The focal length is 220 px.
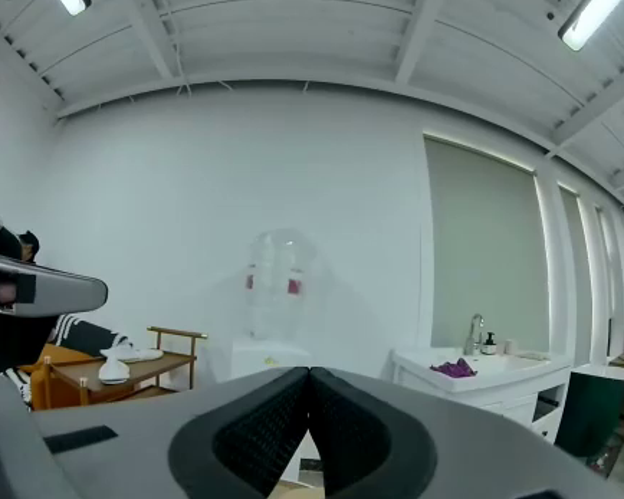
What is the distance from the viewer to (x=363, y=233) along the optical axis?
52.41 inches

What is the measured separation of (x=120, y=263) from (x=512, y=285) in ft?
9.783

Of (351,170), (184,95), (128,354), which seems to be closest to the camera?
(128,354)

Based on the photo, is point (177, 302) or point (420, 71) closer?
point (177, 302)

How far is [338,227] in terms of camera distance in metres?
1.334

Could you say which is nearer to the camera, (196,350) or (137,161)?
(196,350)

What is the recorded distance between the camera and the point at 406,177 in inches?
57.53

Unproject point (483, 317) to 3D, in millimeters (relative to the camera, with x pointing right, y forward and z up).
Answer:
(1245, 1308, -475)

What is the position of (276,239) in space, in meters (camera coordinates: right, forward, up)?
(-0.153, 0.944, 0.045)

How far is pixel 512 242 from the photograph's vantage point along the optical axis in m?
1.494

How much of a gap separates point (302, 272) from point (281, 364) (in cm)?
38.1

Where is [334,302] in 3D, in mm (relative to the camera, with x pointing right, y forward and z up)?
(127, 1213, -301)

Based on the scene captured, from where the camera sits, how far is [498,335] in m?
1.285

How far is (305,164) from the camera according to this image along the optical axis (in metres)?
1.447

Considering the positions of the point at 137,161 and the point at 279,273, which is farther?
the point at 137,161

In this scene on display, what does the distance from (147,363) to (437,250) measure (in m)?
1.805

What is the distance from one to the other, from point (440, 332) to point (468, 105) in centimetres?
187.3

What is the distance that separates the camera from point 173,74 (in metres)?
1.477

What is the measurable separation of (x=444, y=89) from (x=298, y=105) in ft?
4.157

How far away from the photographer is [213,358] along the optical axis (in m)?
1.119

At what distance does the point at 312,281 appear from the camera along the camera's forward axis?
1.239m

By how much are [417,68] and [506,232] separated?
1.570m

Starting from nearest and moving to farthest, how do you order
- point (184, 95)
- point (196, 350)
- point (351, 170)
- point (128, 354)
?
point (128, 354), point (196, 350), point (351, 170), point (184, 95)
